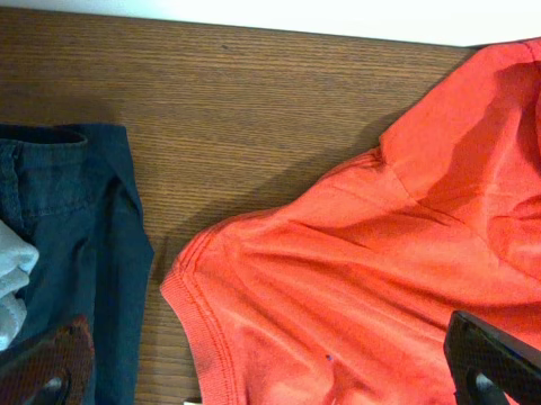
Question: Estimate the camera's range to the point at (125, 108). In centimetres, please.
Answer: Its depth is about 24.3 centimetres.

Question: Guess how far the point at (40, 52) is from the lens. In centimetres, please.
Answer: I'd say 24.3 centimetres.

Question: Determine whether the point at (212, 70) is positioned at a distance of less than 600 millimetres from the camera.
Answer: yes

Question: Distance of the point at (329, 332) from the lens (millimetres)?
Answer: About 233 millimetres.

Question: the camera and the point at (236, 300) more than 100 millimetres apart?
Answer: yes

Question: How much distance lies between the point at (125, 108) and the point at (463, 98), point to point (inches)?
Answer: Somewhere around 9.2 inches.

